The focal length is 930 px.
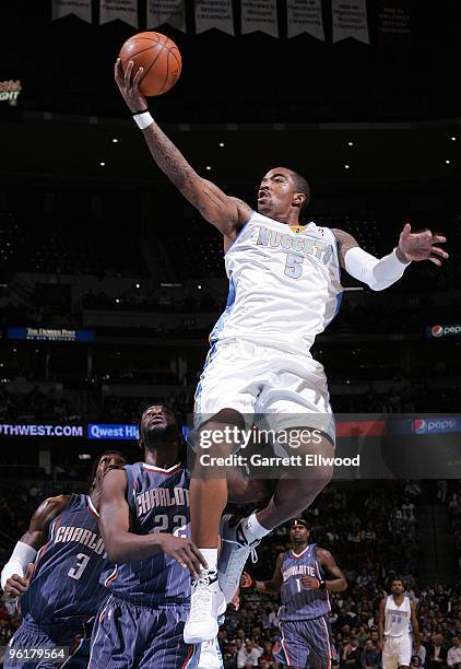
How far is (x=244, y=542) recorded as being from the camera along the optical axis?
15.7 feet

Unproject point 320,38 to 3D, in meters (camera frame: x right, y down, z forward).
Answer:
(1.99, -6.53, 20.59)

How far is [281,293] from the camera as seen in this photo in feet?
15.3

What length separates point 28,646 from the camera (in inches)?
239

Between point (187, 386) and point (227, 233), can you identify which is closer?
point (227, 233)

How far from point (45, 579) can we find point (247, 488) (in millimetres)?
2137

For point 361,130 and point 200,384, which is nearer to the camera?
point 200,384

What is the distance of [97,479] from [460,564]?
13.5 metres

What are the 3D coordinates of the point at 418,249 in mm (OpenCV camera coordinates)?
(893, -401, 4414)

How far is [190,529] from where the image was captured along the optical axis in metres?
4.23

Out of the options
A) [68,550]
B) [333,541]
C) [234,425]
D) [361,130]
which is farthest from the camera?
[361,130]

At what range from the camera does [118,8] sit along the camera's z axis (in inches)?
792

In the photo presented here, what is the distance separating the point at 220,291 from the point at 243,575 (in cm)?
2420

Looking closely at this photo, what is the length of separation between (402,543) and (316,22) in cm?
1145

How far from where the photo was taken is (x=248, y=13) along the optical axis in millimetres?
20484

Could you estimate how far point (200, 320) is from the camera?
29.0 m

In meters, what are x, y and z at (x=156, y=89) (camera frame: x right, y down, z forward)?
(-0.37, -1.24, 4.70)

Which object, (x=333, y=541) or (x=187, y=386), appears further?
(x=187, y=386)

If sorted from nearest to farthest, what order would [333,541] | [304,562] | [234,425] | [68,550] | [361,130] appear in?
[234,425] < [68,550] < [304,562] < [333,541] < [361,130]

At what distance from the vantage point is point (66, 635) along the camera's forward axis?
6141 mm

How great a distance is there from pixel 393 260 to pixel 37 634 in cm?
351

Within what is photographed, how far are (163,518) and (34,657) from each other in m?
1.82

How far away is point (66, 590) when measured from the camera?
6031mm
